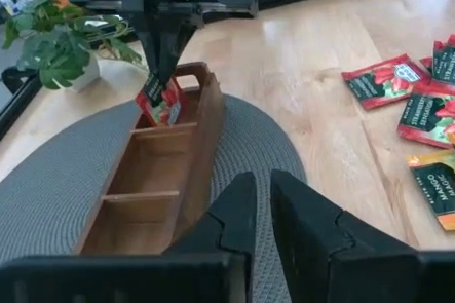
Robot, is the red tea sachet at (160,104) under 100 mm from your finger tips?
No
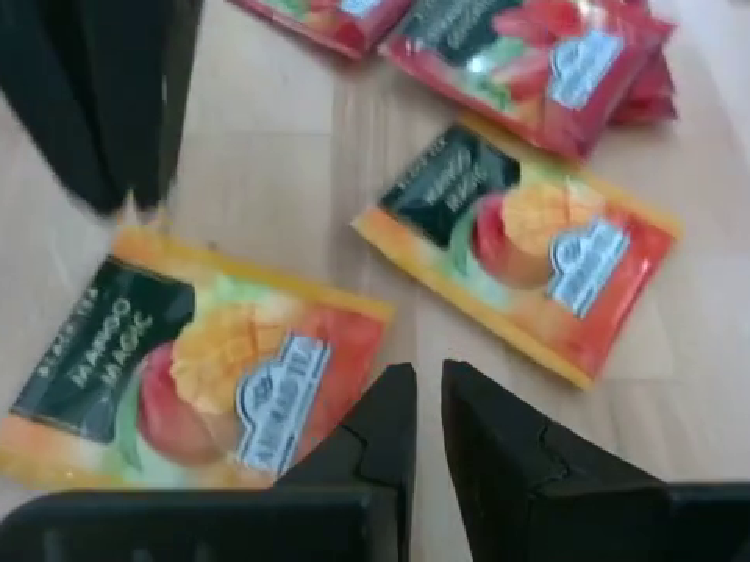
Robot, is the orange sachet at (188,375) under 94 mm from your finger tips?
Yes
